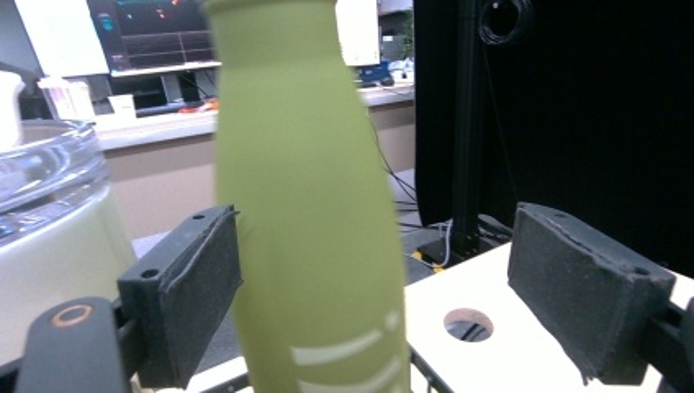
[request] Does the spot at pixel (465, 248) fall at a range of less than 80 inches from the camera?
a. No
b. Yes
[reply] b
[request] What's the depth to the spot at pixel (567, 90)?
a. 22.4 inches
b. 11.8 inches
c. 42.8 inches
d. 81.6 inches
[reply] c
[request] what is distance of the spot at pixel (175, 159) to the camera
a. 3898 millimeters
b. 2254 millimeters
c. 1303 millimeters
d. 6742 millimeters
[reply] c
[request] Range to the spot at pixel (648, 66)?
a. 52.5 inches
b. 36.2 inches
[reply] b
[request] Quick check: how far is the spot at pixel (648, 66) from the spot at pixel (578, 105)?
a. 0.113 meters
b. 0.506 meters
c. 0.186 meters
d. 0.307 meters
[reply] c
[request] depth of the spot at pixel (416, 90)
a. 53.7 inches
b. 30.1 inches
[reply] a
